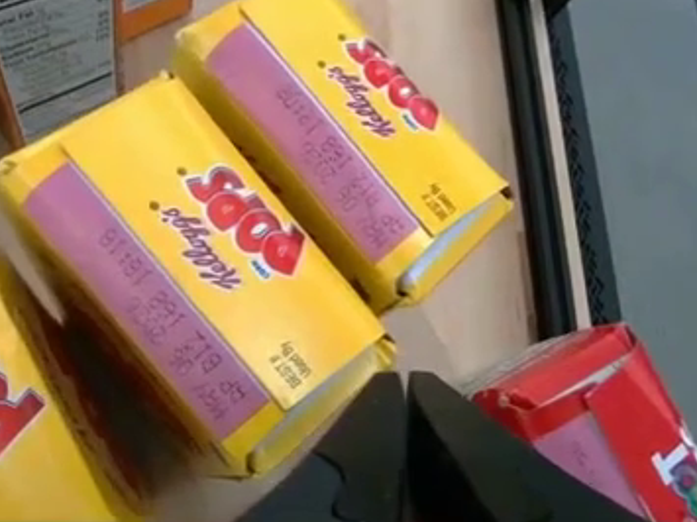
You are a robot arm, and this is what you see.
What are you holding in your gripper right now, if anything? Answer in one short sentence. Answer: I don't appear to be holding anything.
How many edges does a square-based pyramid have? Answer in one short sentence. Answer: A square-based pyramid has eight edges.
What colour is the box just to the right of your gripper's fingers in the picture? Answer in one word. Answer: Red
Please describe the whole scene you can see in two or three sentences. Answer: Several small cereal boxes lie on a pale surface, including yellow Kellogg's Pops boxes with purple strips and a red box at the lower right. Part of a box with a printed nutrition label shows in the top left corner. My black gripper reaches in from the bottom, and a dark edge with a grey area beyond it runs along the right.
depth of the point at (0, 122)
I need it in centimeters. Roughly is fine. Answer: 22 centimeters
